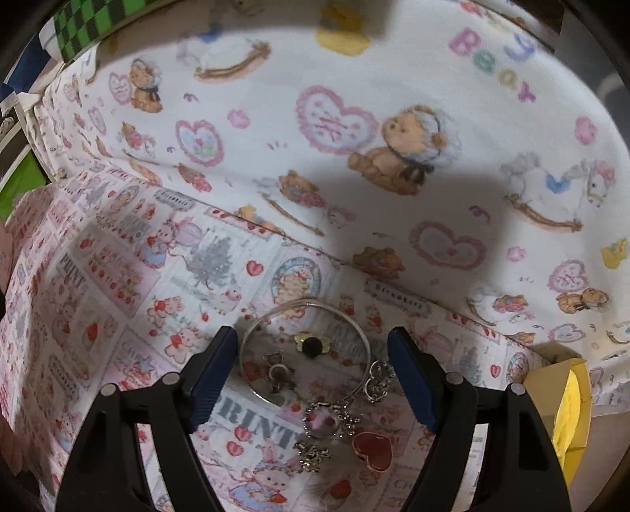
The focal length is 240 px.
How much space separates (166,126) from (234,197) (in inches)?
2.44

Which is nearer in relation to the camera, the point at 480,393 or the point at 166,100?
the point at 480,393

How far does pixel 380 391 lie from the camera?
111 mm

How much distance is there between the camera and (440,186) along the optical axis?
0.07 meters

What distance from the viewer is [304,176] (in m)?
0.10

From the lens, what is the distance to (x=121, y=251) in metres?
0.13

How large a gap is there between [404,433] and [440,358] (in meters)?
0.05

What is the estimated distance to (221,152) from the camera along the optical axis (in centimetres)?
10.3

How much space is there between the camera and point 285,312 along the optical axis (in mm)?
128

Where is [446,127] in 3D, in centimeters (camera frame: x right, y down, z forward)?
(4.0, -4.2, 5.5)

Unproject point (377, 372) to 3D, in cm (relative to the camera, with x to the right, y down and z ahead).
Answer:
(3.4, 5.7, 11.6)

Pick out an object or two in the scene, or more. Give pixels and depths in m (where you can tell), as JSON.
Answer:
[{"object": "small bear charm", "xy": [280, 372], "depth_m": 0.112}, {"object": "small silver ring", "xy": [378, 380]}, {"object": "dark-stoned ring", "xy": [310, 344]}, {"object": "printed cloth", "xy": [117, 275], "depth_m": 0.124}]

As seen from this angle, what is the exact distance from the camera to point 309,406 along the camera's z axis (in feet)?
0.35

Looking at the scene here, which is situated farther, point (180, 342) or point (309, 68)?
point (180, 342)

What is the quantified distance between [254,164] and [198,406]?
0.338 ft

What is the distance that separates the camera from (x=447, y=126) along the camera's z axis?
5.5 centimetres

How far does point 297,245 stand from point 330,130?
0.267ft

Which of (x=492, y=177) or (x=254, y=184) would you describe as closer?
(x=492, y=177)
